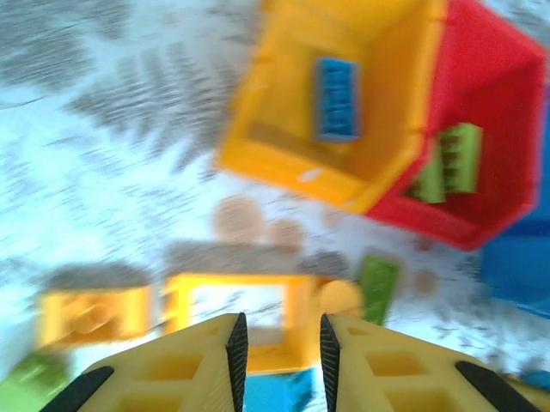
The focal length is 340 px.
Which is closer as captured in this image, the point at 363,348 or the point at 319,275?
the point at 363,348

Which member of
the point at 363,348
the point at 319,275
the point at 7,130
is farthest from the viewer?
the point at 319,275

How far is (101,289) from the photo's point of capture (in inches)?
8.59

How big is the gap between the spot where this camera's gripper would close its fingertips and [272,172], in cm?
15.0

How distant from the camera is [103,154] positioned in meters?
0.225

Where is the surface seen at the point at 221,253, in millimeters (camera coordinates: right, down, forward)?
(-42, 35, 248)

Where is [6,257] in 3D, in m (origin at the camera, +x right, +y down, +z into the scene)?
(-0.165, 0.031, 0.202)

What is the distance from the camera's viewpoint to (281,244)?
10.48 inches

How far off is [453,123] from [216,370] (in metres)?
0.355

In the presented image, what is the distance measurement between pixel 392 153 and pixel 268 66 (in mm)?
105

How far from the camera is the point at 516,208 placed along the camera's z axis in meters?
0.268

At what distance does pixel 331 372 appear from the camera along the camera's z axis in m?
0.080

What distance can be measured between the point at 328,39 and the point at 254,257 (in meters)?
0.200

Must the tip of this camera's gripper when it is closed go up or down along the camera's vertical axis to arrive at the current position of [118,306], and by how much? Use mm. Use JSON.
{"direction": "down", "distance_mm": 27}

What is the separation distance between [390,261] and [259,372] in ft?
0.499

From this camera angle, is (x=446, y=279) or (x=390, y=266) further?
(x=446, y=279)

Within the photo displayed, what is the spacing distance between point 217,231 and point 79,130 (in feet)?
0.377

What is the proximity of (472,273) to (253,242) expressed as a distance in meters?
0.234

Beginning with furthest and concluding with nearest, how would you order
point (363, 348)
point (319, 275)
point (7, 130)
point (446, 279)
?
1. point (446, 279)
2. point (319, 275)
3. point (7, 130)
4. point (363, 348)

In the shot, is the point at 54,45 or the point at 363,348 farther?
the point at 54,45

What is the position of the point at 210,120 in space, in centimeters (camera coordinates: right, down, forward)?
(-5.1, -6.5, 25.4)

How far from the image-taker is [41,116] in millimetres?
214

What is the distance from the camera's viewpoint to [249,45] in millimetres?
270

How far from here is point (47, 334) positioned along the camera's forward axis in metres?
0.190

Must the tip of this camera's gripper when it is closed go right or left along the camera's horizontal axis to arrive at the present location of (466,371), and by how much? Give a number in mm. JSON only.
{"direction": "right", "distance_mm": 32}

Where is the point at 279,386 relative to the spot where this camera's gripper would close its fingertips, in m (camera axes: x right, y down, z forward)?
(-0.001, 0.087, 0.131)

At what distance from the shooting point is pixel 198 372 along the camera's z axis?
6.1cm
